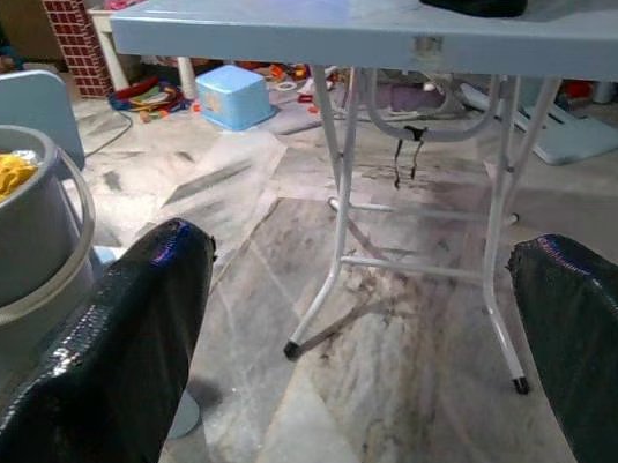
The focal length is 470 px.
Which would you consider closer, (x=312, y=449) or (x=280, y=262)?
(x=312, y=449)

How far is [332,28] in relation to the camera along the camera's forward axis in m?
0.488

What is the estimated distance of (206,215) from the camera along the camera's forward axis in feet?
4.911

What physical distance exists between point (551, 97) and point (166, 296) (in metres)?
0.775

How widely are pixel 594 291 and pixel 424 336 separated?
1027 millimetres

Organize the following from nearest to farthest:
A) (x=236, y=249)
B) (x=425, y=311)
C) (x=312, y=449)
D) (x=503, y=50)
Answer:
(x=503, y=50) → (x=312, y=449) → (x=425, y=311) → (x=236, y=249)

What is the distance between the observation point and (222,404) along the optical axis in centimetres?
96.6

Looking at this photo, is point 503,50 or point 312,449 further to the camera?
point 312,449

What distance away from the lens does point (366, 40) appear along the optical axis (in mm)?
485

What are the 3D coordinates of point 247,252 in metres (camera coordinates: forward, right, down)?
(1.338, -0.174, 0.059)

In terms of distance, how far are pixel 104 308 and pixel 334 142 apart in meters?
0.921

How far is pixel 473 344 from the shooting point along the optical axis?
1.019 metres

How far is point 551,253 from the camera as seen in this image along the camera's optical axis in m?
0.086

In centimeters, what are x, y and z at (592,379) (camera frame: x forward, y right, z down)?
(7.3, 4.5, 2.4)

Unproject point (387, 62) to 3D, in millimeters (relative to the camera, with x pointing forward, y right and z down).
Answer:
(491, 82, -176)

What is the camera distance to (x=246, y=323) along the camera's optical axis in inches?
44.40

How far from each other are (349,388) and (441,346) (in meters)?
0.227

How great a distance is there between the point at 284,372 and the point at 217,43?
70.3cm

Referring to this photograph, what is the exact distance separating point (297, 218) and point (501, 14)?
1000mm

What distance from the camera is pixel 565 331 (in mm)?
81

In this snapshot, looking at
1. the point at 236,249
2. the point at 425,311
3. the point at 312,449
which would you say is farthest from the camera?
the point at 236,249

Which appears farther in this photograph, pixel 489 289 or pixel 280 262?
pixel 280 262

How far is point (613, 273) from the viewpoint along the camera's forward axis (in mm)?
75
